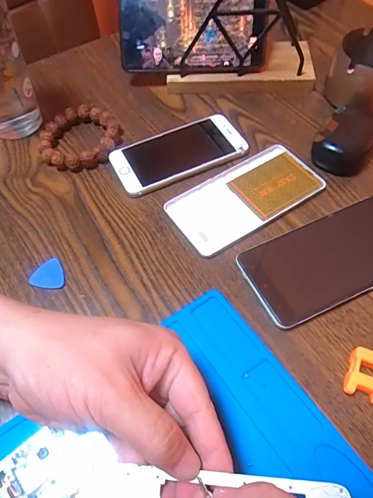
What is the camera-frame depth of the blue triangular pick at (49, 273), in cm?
29.6
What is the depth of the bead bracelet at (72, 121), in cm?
36.8
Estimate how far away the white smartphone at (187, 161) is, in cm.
35.6
